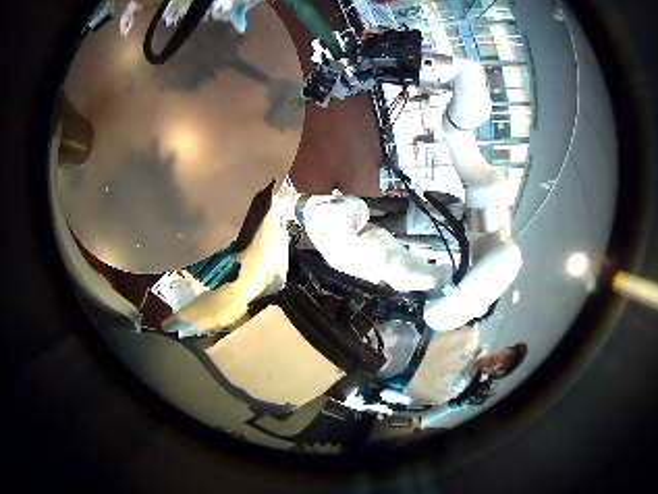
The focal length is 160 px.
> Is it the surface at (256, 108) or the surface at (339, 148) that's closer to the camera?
The surface at (256, 108).
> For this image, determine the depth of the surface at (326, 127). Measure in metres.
1.400 m.
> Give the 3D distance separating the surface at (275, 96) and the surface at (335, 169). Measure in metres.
1.554 m.
